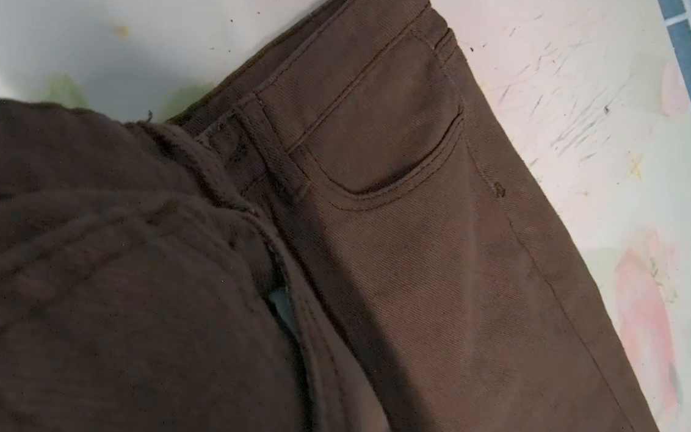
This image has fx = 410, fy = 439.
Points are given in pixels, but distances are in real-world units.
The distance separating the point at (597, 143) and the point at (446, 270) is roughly 0.209 meters.
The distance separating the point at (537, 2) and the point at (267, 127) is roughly 0.253 meters.
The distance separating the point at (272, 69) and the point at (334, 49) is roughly 0.041 meters.
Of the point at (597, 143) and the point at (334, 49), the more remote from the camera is the point at (597, 143).
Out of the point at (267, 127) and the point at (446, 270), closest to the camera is the point at (267, 127).
